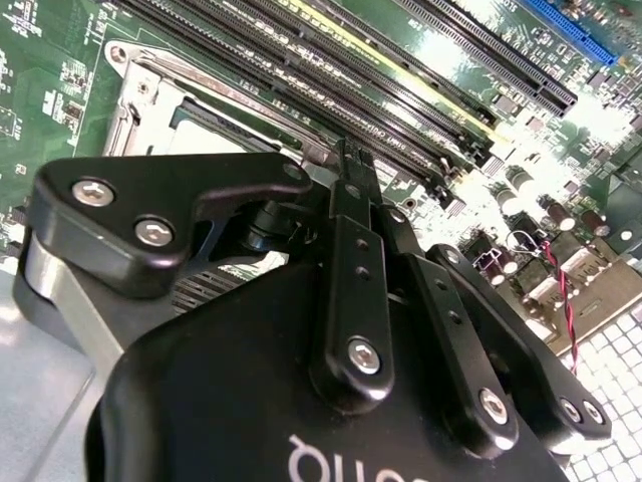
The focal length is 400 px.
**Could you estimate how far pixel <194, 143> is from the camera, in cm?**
About 15.5 cm.

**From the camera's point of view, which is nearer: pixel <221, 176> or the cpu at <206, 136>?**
Pixel <221, 176>.

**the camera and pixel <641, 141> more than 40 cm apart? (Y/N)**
N.

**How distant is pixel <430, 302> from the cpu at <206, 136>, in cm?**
About 10.7 cm.

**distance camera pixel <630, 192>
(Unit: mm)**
About 161 mm.

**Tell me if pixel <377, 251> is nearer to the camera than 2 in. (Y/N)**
N.

